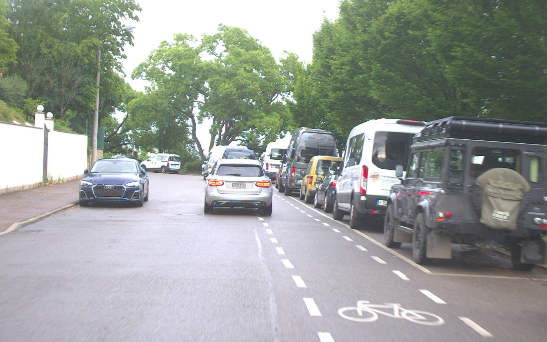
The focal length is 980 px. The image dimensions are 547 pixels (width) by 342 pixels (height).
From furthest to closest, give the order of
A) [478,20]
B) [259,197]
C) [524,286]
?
[259,197] > [478,20] > [524,286]

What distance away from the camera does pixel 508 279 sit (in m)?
13.8

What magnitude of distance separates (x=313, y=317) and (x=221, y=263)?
176 inches

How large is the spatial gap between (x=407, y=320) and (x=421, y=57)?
15.4 m

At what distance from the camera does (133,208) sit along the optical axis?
27292 millimetres

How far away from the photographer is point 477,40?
647 inches

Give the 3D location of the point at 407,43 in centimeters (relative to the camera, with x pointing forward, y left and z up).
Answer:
(2273, -316, 287)

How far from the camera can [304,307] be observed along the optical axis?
989cm

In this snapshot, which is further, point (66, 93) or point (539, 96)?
point (66, 93)

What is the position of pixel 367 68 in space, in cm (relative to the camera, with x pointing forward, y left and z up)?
(2485, -245, 251)

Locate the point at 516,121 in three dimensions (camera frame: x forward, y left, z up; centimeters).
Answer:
(1616, -405, 76)

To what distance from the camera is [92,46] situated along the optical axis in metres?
52.7

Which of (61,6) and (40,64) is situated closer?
(40,64)

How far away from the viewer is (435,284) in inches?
494

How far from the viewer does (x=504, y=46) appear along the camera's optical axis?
15430 millimetres

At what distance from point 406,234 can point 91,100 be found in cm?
3858

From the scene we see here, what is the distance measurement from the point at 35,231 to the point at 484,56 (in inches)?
365

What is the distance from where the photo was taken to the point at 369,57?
2390 cm

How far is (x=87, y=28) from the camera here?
54.8 metres

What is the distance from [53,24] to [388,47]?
36.4 metres

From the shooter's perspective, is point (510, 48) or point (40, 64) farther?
point (40, 64)

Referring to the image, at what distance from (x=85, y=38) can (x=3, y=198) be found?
3142 centimetres

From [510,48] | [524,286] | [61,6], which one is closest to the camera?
[524,286]
